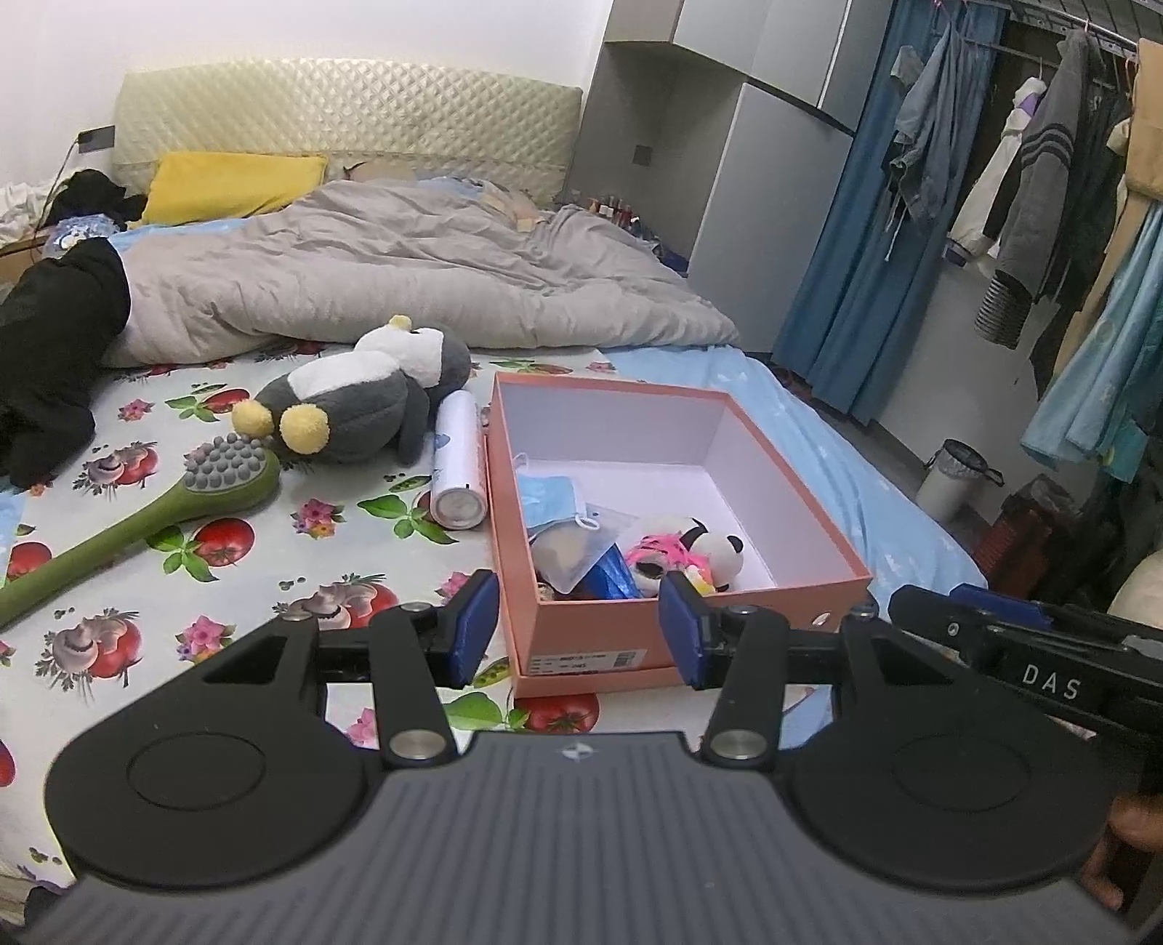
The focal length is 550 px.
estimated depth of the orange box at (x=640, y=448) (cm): 72
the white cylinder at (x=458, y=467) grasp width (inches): 2
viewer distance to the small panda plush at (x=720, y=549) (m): 0.52
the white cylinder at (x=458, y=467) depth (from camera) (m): 0.56
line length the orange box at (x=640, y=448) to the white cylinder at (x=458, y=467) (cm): 26
